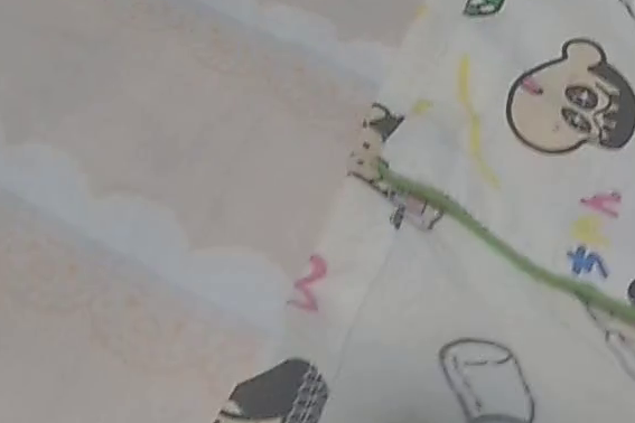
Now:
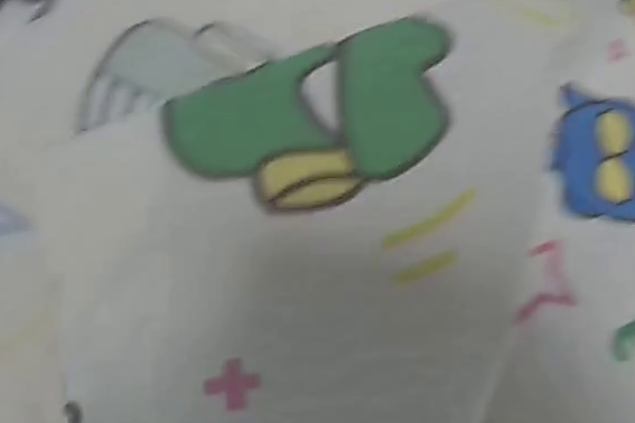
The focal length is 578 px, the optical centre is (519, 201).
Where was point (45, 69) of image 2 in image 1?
out of view
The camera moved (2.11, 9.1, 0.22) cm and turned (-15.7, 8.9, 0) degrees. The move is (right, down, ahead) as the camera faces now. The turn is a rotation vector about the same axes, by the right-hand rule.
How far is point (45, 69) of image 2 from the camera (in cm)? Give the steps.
Same point in image 1: out of view, so can't triangulate
Estimated depth ≈ 8.9 cm
